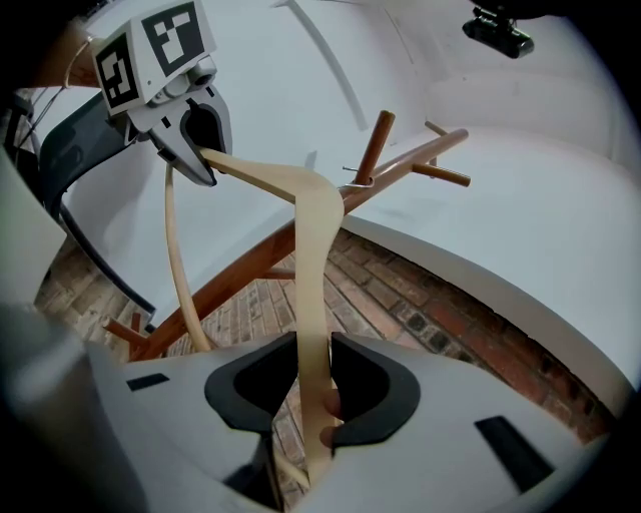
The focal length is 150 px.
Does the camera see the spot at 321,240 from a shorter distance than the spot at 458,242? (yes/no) Yes
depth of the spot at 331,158 The camera is 85.8 cm from the spot at 331,158.
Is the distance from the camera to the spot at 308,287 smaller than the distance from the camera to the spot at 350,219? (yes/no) Yes
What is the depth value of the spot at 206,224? It's about 69.8 cm away.
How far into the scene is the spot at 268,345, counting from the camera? It's about 8.1 cm away.
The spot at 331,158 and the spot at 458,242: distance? Approximately 87.9 cm.
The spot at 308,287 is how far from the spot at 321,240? approx 3.8 cm
